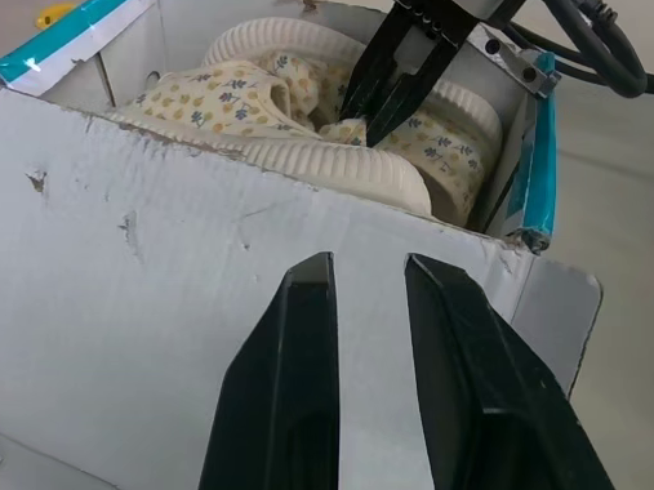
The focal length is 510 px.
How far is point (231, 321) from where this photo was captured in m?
0.157

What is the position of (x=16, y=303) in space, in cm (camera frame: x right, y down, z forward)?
(-10.4, 2.0, 17.0)

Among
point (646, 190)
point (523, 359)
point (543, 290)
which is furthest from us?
point (646, 190)

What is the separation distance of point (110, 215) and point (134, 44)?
5.08 inches

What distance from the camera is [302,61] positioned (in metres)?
0.229

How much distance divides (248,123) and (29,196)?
0.081 metres

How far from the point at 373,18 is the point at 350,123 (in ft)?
0.219

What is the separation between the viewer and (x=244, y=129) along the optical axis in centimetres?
19.9

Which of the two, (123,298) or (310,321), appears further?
(123,298)

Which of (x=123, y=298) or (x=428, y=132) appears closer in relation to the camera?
(x=123, y=298)

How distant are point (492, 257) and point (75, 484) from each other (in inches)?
6.27

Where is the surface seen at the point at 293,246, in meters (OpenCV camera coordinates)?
(-0.010, 0.001, 0.152)

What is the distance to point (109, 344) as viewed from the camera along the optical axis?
16.6cm

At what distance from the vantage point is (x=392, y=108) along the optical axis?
0.227 meters

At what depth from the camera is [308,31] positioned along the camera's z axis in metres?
0.243

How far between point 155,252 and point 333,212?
0.057 metres

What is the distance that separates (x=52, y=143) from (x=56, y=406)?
0.293ft

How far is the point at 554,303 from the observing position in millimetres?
142

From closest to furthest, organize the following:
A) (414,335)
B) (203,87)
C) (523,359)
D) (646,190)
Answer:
(523,359) < (414,335) < (203,87) < (646,190)

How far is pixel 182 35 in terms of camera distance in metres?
0.267

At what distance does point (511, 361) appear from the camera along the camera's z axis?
0.065 metres

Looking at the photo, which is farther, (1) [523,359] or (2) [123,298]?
(2) [123,298]

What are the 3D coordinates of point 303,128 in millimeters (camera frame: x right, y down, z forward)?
(-9, -45, 198)
